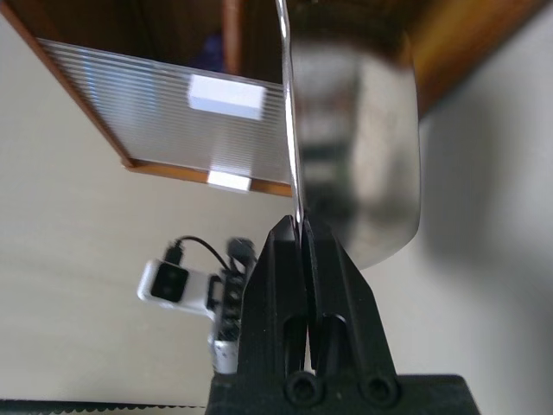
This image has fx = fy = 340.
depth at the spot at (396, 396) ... 6 cm
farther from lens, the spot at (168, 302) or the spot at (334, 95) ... The spot at (168, 302)
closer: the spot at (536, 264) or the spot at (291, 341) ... The spot at (291, 341)
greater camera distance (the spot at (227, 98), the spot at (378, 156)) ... The spot at (227, 98)
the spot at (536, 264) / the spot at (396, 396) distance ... 13 cm
